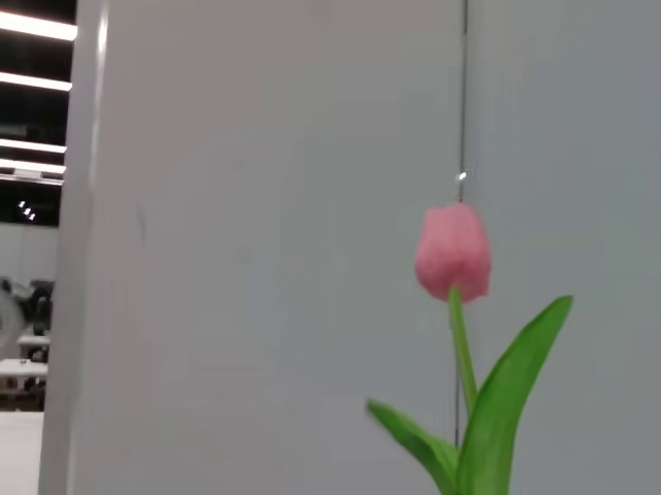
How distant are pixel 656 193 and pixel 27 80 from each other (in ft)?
16.487

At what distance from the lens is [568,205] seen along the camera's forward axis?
68.9 cm

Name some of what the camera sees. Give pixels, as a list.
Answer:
- small pink bud [452, 251]

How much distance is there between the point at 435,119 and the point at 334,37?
14.1 cm

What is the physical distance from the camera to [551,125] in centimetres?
70.2

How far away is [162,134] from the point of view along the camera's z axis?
0.589 meters

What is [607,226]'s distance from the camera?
0.675 meters

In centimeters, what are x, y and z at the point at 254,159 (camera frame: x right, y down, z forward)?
(-5.7, -8.0, 62.0)

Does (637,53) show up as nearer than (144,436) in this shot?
No

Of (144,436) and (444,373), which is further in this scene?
(444,373)

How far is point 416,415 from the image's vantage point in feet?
2.179

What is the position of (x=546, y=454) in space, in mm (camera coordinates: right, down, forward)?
(241, 220, 668)

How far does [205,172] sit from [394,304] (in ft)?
0.771

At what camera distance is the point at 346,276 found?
2.120 ft

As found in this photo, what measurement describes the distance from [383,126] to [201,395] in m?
0.328

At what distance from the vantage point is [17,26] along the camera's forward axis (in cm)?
433.0

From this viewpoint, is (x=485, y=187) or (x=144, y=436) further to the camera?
(x=485, y=187)

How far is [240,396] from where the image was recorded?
596 mm
